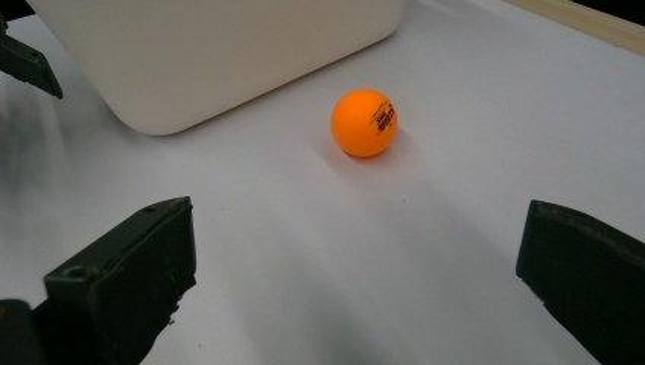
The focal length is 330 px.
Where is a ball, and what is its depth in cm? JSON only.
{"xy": [364, 114], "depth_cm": 18.5}
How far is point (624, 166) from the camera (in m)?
0.194
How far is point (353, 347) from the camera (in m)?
0.145
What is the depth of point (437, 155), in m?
0.209
